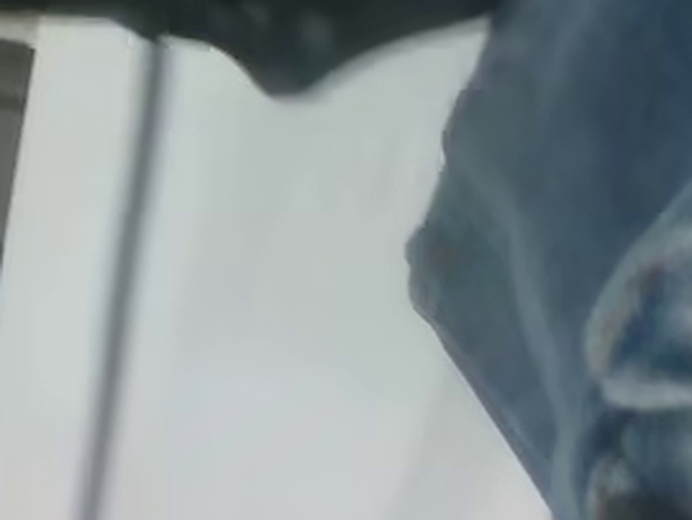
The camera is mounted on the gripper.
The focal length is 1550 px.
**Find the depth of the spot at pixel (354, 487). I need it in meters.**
0.579 meters.

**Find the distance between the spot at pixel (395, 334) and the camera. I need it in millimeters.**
567 millimeters.

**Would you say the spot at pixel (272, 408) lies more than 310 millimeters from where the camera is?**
Yes.

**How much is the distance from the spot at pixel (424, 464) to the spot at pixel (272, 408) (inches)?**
4.6 inches.

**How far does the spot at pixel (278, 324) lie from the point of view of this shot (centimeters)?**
64.8 centimeters.

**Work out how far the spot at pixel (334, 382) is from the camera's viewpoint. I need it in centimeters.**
60.2 centimeters.

